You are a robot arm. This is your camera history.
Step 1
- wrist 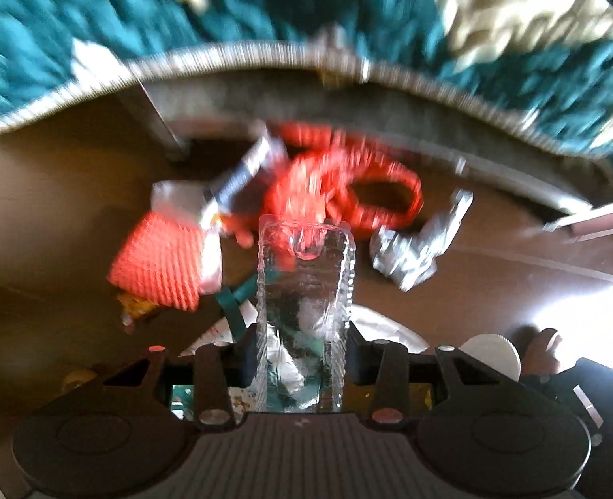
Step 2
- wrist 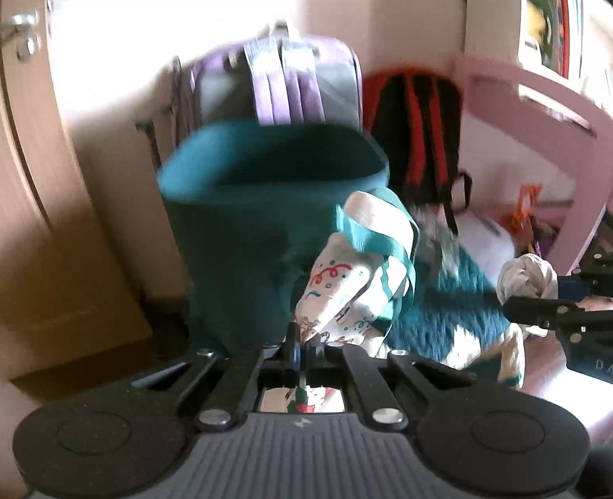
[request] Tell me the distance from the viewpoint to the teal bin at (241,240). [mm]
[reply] 241
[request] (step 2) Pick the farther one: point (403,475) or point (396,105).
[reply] point (396,105)
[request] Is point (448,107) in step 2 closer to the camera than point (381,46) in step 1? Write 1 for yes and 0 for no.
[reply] 0
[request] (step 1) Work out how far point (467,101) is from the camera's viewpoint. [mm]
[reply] 161
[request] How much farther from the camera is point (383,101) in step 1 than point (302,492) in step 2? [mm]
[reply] 195
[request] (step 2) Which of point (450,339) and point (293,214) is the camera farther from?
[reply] point (450,339)
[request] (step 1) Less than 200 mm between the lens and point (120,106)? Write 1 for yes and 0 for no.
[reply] 0
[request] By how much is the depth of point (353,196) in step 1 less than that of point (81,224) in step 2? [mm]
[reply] 228
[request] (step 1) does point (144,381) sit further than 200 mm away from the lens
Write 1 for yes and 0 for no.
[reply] 0
